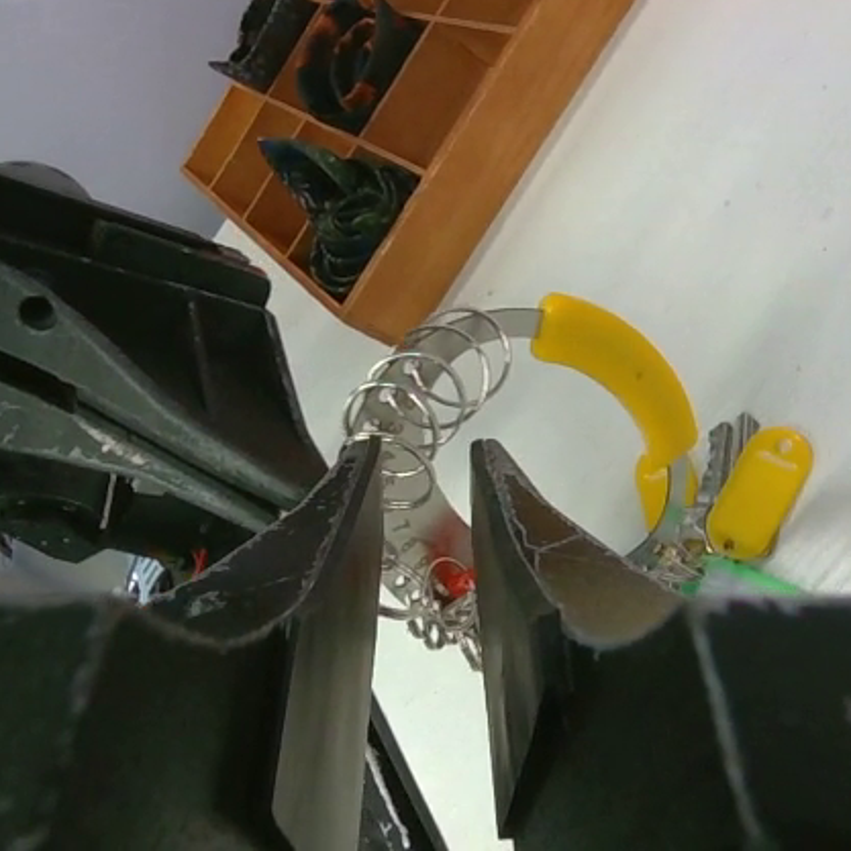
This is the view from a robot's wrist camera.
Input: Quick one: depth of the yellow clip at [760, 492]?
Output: 26.2cm or so.
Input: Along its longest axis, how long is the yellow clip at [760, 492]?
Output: It's 4.7cm long.
